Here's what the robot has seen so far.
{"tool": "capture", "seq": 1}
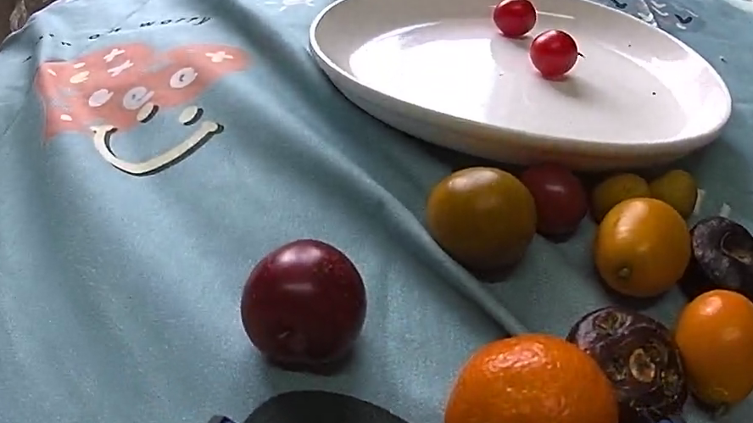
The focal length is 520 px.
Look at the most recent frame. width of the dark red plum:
0.037m.
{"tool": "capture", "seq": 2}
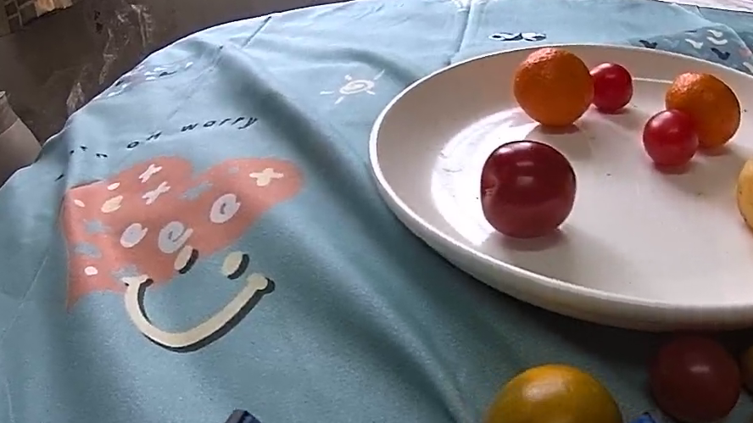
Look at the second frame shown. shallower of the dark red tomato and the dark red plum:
The dark red tomato.
